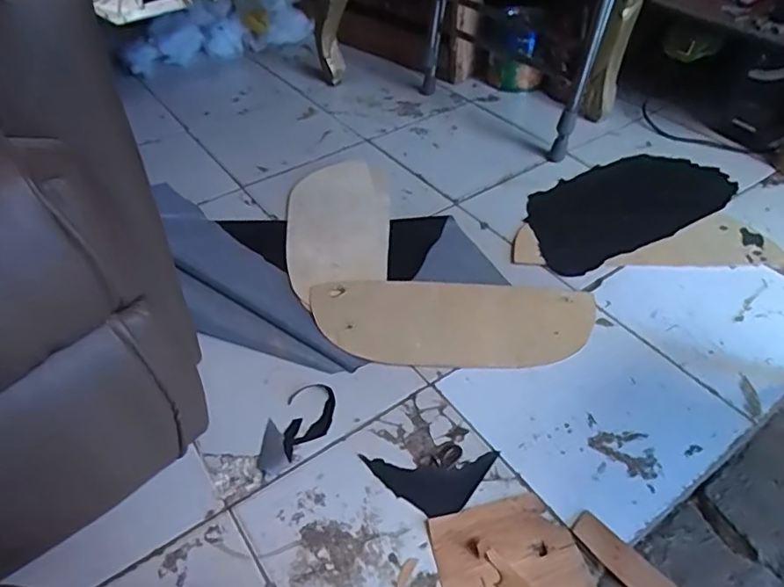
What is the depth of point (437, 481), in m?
0.663
